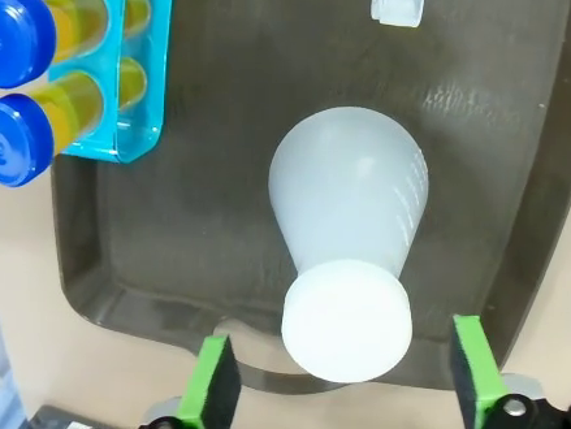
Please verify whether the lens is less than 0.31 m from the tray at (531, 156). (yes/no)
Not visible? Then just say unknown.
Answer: Yes
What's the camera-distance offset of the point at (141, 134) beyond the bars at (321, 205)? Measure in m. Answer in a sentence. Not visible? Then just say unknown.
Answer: unknown
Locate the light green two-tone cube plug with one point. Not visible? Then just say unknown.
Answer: unknown
